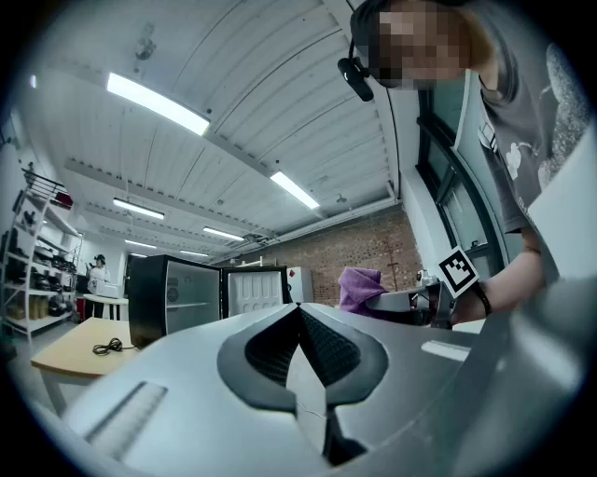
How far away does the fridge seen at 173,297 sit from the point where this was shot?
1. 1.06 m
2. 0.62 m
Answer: 2. 0.62 m
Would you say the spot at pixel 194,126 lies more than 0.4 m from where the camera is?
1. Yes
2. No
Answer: 1. Yes
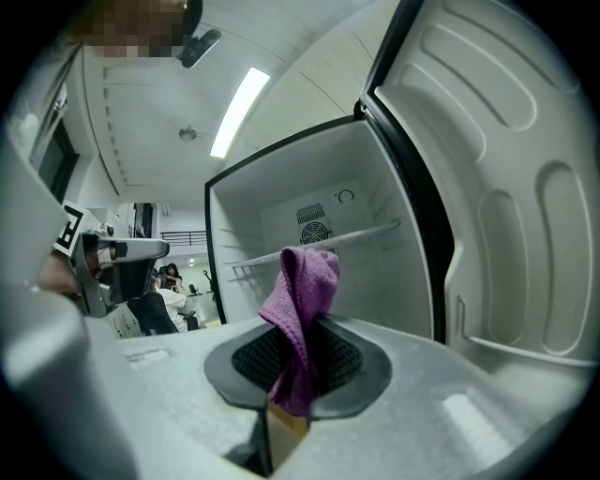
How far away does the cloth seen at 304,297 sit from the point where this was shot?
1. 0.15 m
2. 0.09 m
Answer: 2. 0.09 m
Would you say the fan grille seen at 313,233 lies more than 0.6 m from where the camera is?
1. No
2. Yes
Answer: 1. No
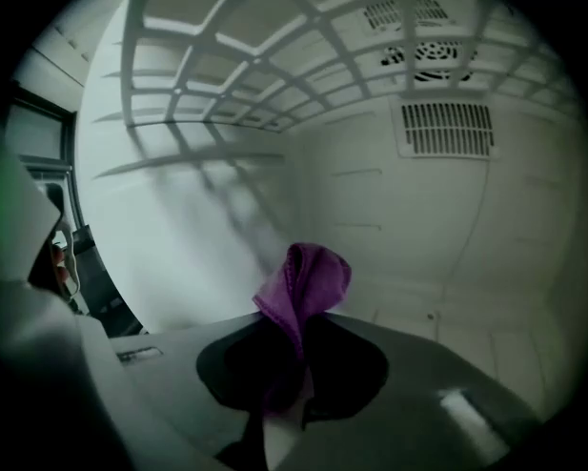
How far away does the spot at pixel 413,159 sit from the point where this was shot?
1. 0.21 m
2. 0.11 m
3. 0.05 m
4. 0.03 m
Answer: 2. 0.11 m
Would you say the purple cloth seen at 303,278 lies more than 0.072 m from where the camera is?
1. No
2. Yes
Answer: 2. Yes
